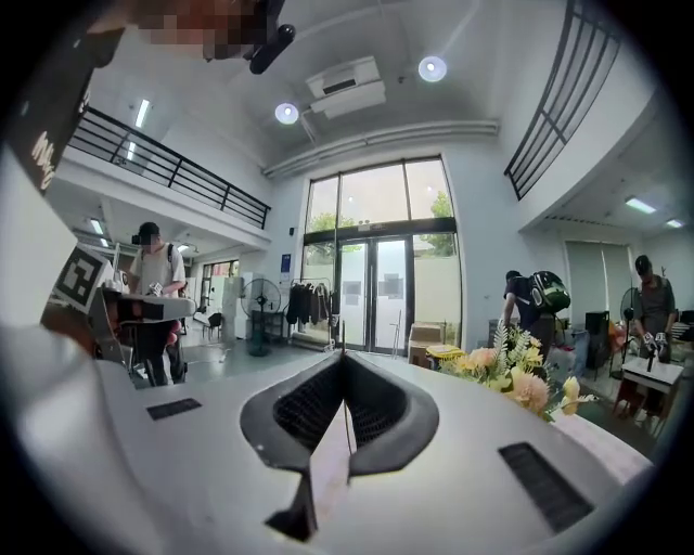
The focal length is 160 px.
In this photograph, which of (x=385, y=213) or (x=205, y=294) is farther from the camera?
(x=205, y=294)

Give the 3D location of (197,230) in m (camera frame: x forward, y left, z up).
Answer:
(2.570, 2.998, 0.886)

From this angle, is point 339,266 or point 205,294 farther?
point 205,294

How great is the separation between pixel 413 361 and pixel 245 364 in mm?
2523

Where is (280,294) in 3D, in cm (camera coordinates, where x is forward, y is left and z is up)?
(371.0, 157.4, -47.7)

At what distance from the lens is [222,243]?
366.6cm

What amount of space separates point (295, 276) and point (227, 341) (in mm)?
2173

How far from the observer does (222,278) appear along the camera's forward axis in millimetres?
4811

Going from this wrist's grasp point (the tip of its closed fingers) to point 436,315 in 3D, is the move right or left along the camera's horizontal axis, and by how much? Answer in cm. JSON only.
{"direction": "right", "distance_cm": 164.1}

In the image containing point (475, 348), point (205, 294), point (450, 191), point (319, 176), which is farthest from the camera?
point (205, 294)

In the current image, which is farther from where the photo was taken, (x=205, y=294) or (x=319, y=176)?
(x=205, y=294)

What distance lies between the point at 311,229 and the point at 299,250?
2.123 ft

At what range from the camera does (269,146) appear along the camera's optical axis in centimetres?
386.7

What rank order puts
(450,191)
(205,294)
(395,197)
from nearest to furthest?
(450,191) → (395,197) → (205,294)

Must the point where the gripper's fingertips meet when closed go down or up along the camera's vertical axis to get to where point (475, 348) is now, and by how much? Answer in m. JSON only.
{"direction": "down", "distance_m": 1.173}

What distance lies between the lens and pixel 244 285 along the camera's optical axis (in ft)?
11.95

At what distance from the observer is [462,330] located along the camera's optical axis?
2423mm

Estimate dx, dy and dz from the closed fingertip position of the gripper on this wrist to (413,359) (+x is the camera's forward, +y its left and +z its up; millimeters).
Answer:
(1936, -942, -1137)

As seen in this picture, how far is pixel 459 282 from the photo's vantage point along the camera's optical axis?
2.65 metres

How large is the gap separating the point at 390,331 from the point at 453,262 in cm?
175.5

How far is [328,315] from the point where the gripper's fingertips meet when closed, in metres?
3.23

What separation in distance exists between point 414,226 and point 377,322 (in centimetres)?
203.4

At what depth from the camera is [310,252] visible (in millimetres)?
3932

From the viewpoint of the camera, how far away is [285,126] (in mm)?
3425

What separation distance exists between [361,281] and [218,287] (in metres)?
4.99

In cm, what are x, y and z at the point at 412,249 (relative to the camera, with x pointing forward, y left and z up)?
(302.6, -127.7, 47.3)

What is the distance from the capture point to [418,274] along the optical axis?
295.0 cm
